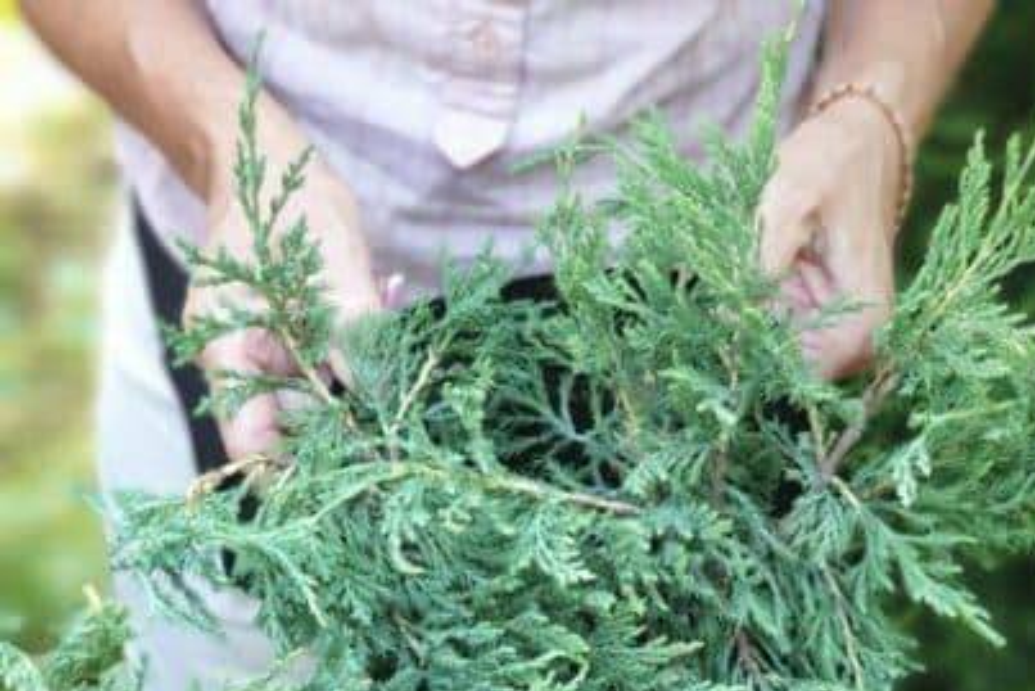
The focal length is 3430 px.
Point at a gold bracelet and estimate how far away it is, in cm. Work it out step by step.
Pixel: (895, 127)
Edge pixels: (843, 83), (913, 193)
Size in the image = sqrt((913 - 843)**2 + (193 - 83)**2) = 130 px
True size ~ 6.4 cm
Distance from the camera = focal length * true size / size in the image = 3430 * 6.4 / 130 = 168.9 cm
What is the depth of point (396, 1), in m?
1.753
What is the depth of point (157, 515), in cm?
153.5
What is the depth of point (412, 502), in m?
1.521
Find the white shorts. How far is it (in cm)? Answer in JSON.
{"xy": [170, 646], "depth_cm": 196.1}
